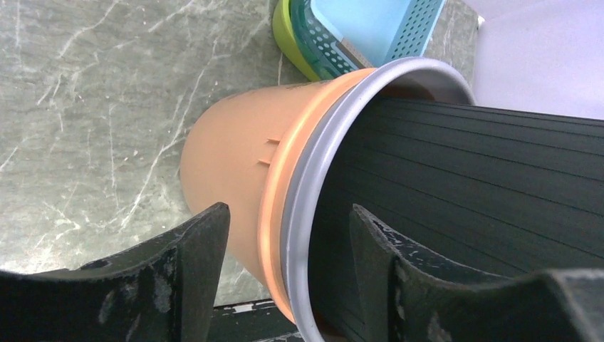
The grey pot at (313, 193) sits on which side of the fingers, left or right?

Right

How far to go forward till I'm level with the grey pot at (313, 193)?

Roughly 2.0 cm

